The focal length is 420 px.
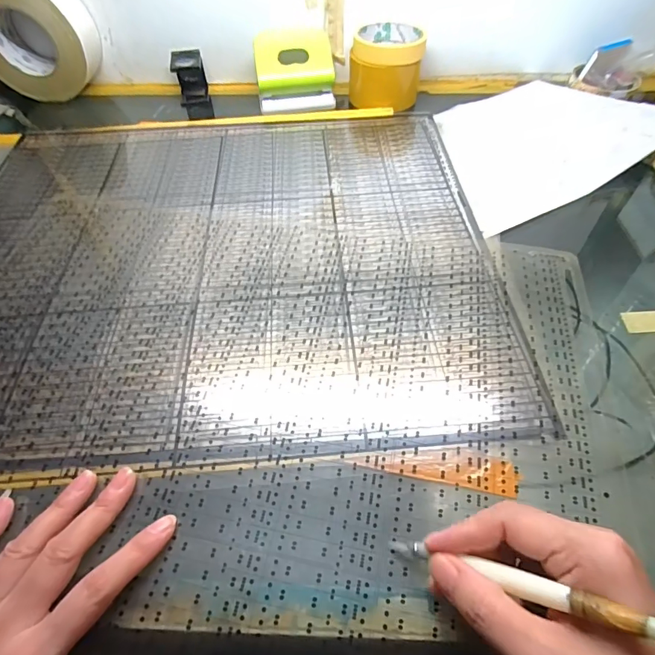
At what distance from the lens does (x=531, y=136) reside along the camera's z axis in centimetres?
50.5

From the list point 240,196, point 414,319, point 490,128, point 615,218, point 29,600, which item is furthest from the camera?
point 615,218

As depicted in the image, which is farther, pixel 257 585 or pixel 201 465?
pixel 201 465

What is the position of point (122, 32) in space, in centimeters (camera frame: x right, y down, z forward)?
(-28.3, -40.6, 58.2)

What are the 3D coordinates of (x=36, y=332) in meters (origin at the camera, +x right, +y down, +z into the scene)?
(-0.228, 0.004, 0.331)

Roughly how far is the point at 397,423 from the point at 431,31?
575 millimetres

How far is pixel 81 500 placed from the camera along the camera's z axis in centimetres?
24.6

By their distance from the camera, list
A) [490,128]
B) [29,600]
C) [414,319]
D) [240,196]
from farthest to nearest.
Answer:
[490,128]
[240,196]
[414,319]
[29,600]

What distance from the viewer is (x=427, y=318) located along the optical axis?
32.9cm

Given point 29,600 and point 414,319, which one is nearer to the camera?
point 29,600

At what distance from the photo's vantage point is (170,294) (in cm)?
35.2

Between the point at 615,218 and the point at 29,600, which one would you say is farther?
the point at 615,218

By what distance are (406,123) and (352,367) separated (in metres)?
0.370

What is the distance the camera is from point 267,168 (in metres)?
0.471

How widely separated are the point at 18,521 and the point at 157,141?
430 mm

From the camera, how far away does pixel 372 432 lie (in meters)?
0.271

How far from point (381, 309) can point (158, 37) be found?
54.2 cm

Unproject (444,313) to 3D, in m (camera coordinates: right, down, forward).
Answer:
(0.092, -0.011, 0.332)

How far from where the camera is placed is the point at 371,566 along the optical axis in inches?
8.99

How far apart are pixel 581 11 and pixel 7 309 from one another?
2.487 ft

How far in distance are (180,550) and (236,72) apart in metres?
0.637

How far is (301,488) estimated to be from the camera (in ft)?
0.835

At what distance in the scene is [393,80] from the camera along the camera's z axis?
539mm
